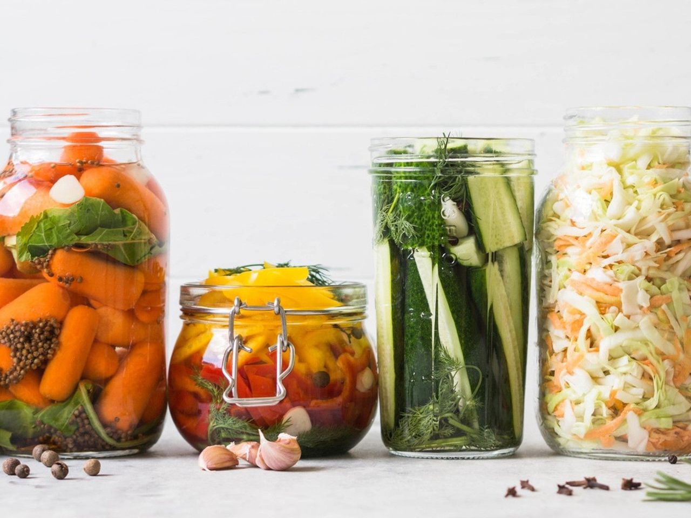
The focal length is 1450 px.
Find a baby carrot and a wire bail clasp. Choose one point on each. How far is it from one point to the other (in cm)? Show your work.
Baby carrot: pixel (96, 278), depth ≈ 76.3 cm
Wire bail clasp: pixel (242, 347), depth ≈ 76.2 cm
Gap across the image ≈ 8.5 cm
Depth gap = 76.3 − 76.2 = 0.1 cm
Straight-line distance = √(gap across the image² + depth gap²) = √(8.5² + 0.1²) = 8.5 cm
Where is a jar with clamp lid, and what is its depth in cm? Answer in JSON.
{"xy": [270, 379], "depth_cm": 76.4}
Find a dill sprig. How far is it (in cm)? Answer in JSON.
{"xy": [313, 269], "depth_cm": 83.5}
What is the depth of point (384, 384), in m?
0.800
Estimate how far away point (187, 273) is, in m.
0.986
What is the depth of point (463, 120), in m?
0.970
